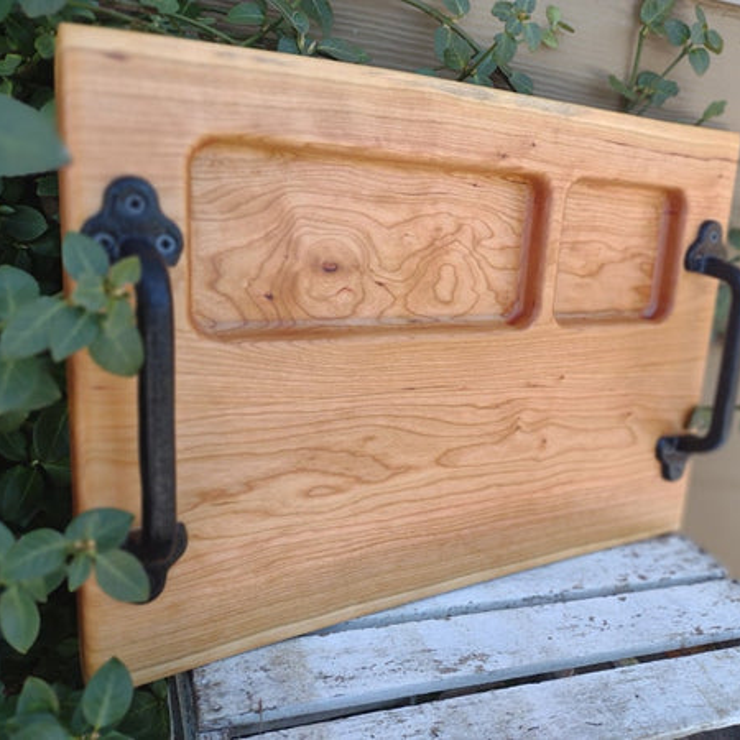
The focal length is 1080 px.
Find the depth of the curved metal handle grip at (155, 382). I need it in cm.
Approx. 51.4 cm

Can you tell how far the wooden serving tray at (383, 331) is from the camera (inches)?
Approx. 24.1 in

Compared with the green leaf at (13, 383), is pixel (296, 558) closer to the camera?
No

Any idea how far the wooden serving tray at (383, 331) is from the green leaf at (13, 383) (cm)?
Approx. 20.4 cm

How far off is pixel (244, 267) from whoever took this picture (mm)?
Approx. 562 mm

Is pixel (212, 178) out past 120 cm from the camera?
No

